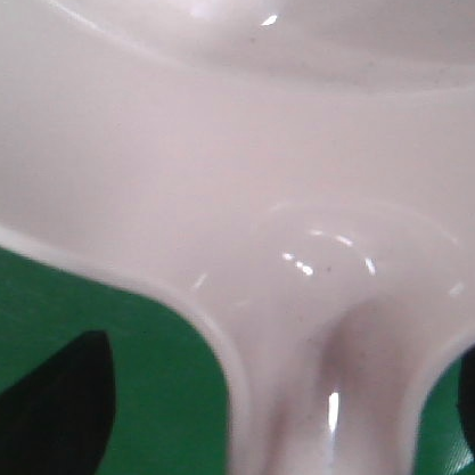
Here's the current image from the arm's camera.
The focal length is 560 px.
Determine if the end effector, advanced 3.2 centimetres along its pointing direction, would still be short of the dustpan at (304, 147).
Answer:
no
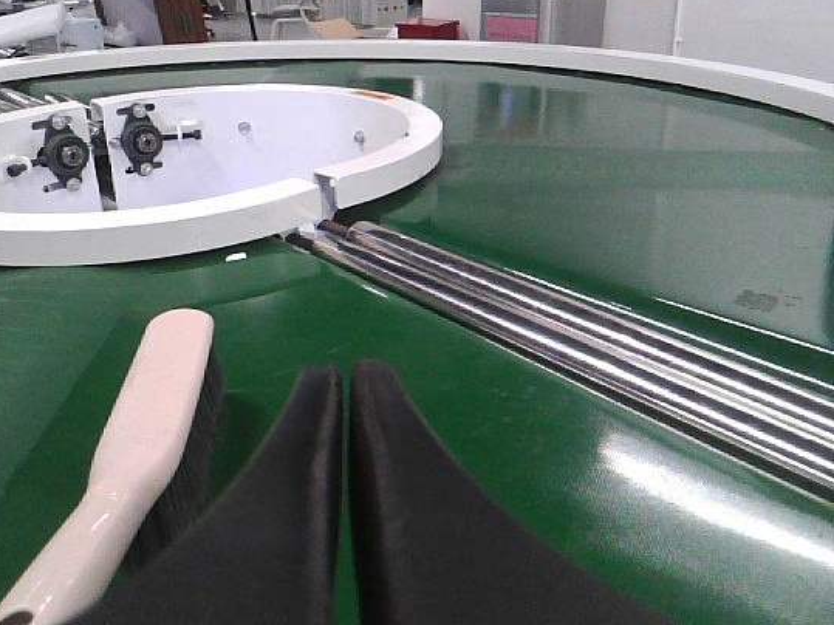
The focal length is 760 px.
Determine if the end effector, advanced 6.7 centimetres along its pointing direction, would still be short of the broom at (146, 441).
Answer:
yes
